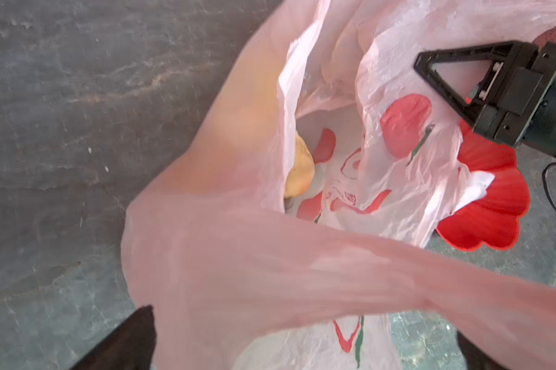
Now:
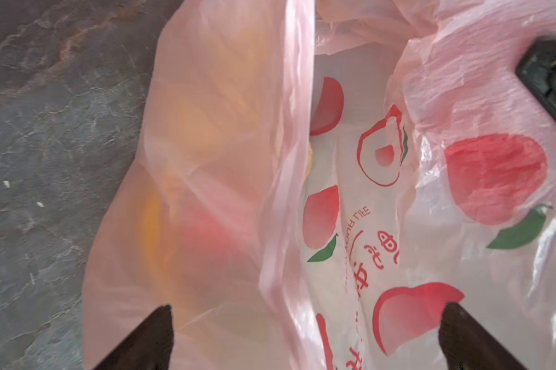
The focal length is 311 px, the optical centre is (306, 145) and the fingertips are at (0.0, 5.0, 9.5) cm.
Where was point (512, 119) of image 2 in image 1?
[414, 89]
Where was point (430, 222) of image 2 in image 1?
[374, 168]
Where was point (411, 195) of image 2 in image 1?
[364, 157]
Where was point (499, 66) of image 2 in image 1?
[406, 66]
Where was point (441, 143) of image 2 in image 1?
[379, 112]
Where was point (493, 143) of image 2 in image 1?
[406, 100]
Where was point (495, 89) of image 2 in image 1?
[405, 78]
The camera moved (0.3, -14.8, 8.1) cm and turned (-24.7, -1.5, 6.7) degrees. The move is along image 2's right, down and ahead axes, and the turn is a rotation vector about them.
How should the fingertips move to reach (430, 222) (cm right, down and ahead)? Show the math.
In image 1: (374, 168)
Lens distortion: small
Without the rotation = (374, 168) rotated by (24.7, 1.5, -6.7) degrees = (382, 19)
Disparity in y = 19 − 222 = -203 px
Pixels from centre = 19 − 145 = -126 px
Depth = (focal length × move down − pixels from centre × move ahead) / disparity = (311 × (-14.8) − (-126) × 8.1) / (-203) = (-4602.8 − (-1020.6)) / (-203) = -3582.2 / (-203) = 17.6 cm
Right of the camera ≈ 7.0 cm
Down from the camera ≈ 4.1 cm
Offset = (right, down, depth) − fingertips = (7.0, 4.1, 17.6) − (0.0, 5.0, 9.5) = (7.0, -0.9, 8.1) cm
Between the fingers? no
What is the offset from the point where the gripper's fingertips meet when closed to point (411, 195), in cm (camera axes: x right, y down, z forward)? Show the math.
In image 1: (364, 157)
Lens distortion: small
Without the rotation = (364, 157) rotated by (24.7, 1.5, -6.7) degrees = (371, 8)
Disparity in y = 8 − 195 = -187 px
Pixels from centre = 8 − 145 = -137 px
Depth = (focal length × move down − pixels from centre × move ahead) / disparity = (311 × (-14.8) − (-137) × 8.1) / (-187) = (-4602.8 − (-1109.7)) / (-187) = -3493.1 / (-187) = 18.7 cm
Right of the camera ≈ 6.3 cm
Down from the camera ≈ 2.8 cm
Offset = (right, down, depth) − fingertips = (6.3, 2.8, 18.7) − (0.0, 5.0, 9.5) = (6.3, -2.2, 9.2) cm
Between the fingers? no
